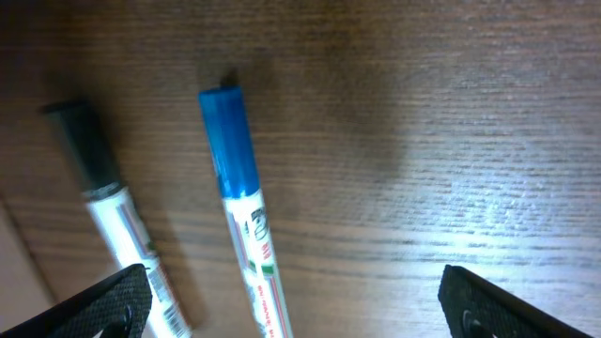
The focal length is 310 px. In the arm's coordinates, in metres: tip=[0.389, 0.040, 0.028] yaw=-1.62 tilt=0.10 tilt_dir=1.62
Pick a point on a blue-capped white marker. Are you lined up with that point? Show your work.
Blue-capped white marker: pixel (222, 101)
Spot straight below the gripper: (307, 210)
Gap right in the image ≈ -0.027 m
Gap up in the image ≈ 0.049 m
Image right, in the arm's axes = (cos(yaw), sin(yaw)) = (cos(-1.62), sin(-1.62)) = (-0.049, -0.999)
Image up, in the arm's axes = (-sin(yaw), cos(yaw)) = (0.999, -0.049)
Move = gap right × image right + gap up × image up = -0.027 × (-0.049, -0.999) + 0.049 × (0.999, -0.049) = (0.050, 0.025) m
Goal = tip + move = (0.389, 0.040) + (0.050, 0.025) = (0.439, 0.065) m
Length of the move = √(0.050² + 0.025²) = 0.056 m
Lined up (within 0.02 m)? 0.056 ≥ 0.02, so no
